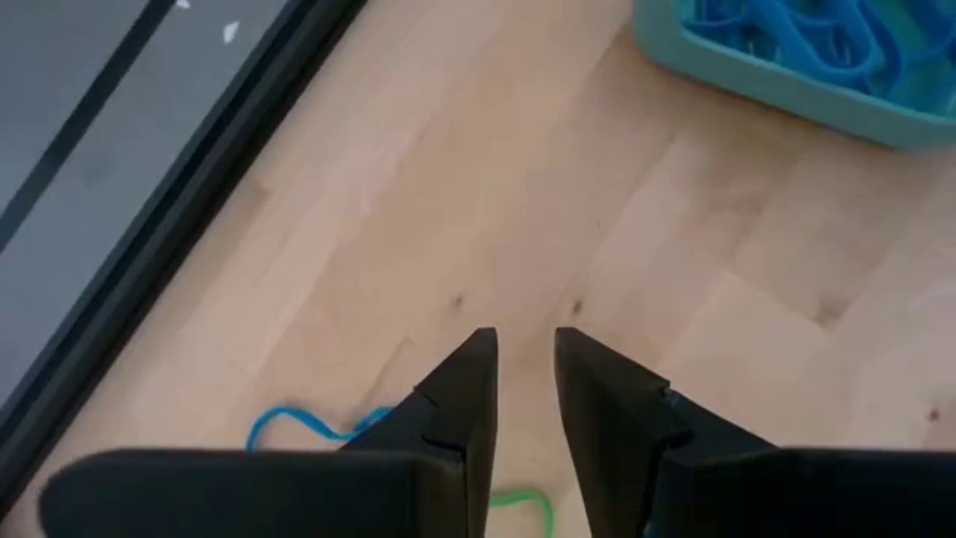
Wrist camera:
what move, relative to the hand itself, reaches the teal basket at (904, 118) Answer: right 13.3 centimetres, up 4.9 centimetres, forward 7.4 centimetres
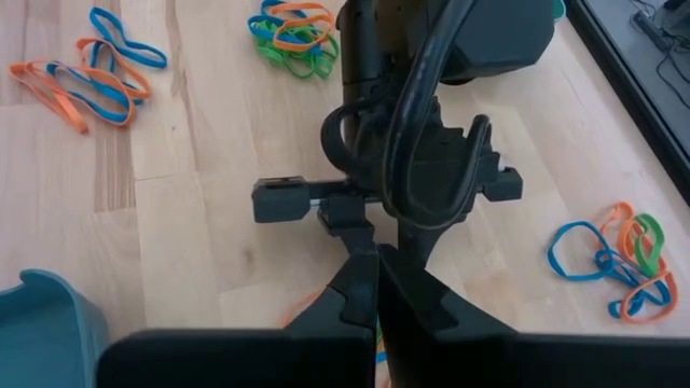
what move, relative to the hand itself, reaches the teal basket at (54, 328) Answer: left 19.2 centimetres, down 9.7 centimetres, forward 7.7 centimetres
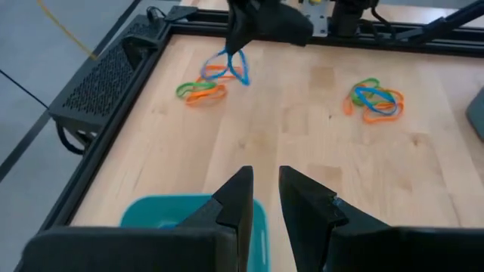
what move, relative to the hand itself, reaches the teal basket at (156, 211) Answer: left 11.3 centimetres, down 12.4 centimetres, forward 14.4 centimetres
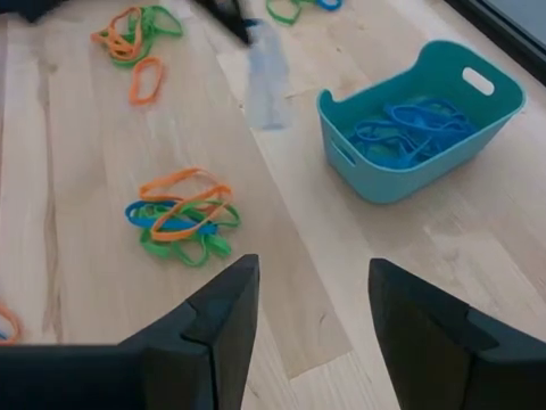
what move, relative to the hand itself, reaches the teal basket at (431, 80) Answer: right 13.1 centimetres, up 4.6 centimetres, forward 27.4 centimetres
